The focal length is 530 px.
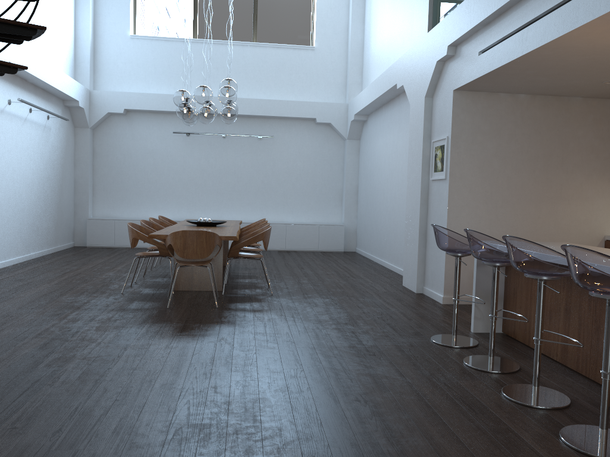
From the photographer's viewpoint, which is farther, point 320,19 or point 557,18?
point 320,19

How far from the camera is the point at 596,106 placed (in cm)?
632

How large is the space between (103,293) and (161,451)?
4.14 m

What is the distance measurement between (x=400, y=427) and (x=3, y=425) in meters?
2.06

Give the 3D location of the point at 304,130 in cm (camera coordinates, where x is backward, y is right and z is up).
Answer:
(-1211, -2, 226)

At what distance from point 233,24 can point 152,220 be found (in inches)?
240

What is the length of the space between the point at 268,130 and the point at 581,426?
32.8ft

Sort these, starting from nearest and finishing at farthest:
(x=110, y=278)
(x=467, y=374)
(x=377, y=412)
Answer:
(x=377, y=412) → (x=467, y=374) → (x=110, y=278)

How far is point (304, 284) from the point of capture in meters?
7.37

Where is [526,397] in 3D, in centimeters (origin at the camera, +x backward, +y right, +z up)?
(-328, 138, -105)

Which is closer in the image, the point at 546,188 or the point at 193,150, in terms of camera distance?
the point at 546,188

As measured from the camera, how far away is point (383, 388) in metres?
3.39

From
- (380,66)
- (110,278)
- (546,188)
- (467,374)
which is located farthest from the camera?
(380,66)

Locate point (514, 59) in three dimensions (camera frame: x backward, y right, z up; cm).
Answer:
(-472, 187, 152)

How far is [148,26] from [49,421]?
35.9ft

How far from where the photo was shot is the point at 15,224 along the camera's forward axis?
27.7 ft

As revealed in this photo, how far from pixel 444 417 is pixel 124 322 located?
10.2 ft

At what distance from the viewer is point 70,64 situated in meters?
10.9

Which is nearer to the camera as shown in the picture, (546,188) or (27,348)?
(27,348)

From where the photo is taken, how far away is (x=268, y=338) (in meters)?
4.49

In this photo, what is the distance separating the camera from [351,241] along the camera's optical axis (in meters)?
12.1

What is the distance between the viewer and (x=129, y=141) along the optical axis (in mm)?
11693

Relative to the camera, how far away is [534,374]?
331cm
